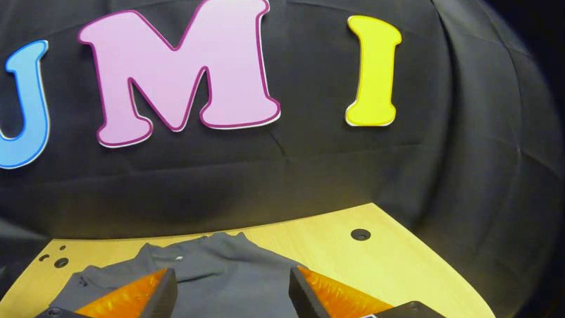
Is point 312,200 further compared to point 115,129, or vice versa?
point 312,200

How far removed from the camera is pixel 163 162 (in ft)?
1.33

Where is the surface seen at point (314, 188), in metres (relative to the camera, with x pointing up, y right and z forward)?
(-0.085, 0.086, 0.583)

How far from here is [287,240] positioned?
546 mm

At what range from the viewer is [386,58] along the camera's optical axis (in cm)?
45.3

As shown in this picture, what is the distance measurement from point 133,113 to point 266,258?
423mm

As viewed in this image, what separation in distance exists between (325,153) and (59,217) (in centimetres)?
75.4

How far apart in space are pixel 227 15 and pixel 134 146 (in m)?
0.33

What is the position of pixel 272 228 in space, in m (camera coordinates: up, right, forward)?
(-0.216, -0.020, 0.594)

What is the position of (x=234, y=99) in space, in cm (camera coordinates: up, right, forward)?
(12.4, -8.3, 39.1)

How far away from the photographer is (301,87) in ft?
1.40

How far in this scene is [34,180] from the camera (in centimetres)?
29.6

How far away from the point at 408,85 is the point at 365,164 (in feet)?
0.91

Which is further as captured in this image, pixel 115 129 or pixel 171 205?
pixel 171 205

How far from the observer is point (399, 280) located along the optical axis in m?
0.37

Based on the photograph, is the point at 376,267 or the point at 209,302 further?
the point at 376,267

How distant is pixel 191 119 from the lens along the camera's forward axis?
38.3 centimetres

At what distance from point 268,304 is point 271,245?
0.709ft

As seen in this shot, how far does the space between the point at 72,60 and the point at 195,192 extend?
42.5 cm

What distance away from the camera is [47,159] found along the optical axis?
0.29 meters

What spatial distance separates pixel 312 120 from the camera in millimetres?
473
